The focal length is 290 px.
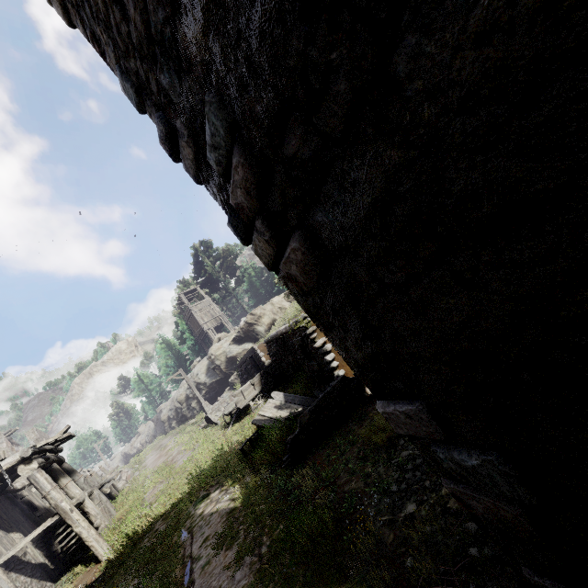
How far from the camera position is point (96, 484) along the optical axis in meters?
14.5

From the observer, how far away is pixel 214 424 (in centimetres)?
1928

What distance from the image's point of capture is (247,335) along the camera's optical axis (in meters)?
28.8

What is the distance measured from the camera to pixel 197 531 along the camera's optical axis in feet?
25.3

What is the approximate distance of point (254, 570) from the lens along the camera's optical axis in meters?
5.04

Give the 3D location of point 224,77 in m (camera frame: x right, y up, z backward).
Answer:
(-0.49, 1.52, -2.06)

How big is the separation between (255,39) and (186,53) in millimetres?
898

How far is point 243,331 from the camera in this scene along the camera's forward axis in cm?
2859

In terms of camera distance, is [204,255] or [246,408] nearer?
[246,408]

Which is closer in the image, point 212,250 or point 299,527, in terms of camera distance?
point 299,527

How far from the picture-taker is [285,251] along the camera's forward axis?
273cm

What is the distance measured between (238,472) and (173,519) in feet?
8.31

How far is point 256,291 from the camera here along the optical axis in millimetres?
51031

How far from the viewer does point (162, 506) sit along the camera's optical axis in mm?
11016

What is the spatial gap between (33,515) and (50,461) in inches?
147

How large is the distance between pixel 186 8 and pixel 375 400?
8.30 meters

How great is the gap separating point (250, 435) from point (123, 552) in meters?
5.22

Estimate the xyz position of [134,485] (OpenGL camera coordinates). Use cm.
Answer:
(-957, -1150, -1766)

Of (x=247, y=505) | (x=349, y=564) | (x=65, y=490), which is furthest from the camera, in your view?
(x=65, y=490)

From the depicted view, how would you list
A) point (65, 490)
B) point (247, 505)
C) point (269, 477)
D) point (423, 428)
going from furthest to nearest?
point (65, 490) > point (269, 477) > point (247, 505) > point (423, 428)

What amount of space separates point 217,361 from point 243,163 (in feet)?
94.5

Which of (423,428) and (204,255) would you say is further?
(204,255)

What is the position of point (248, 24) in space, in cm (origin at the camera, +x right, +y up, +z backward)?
(-25, 151, -165)
